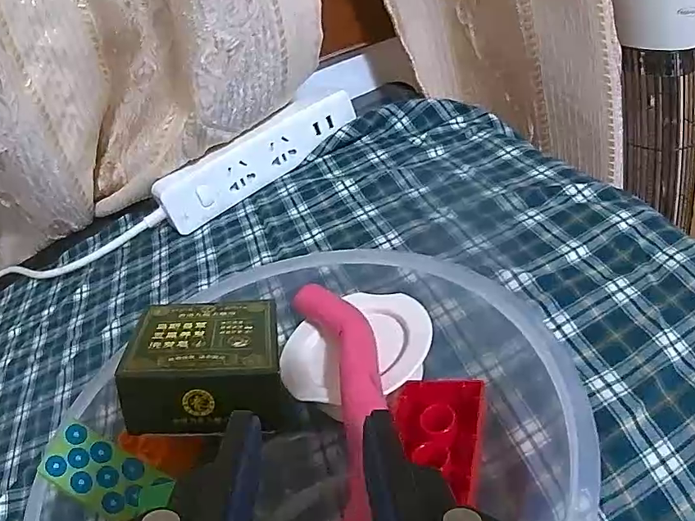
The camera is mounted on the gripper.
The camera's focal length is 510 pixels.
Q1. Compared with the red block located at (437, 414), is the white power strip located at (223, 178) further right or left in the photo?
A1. left

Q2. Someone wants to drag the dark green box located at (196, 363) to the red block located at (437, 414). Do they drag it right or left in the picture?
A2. right

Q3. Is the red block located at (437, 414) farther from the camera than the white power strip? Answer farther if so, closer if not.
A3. closer

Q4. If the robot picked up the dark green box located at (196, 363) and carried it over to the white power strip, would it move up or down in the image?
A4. up

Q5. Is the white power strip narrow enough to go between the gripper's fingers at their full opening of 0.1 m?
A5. yes

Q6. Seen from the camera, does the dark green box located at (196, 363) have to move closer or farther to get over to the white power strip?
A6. farther

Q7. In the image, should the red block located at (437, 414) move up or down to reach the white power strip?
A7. up

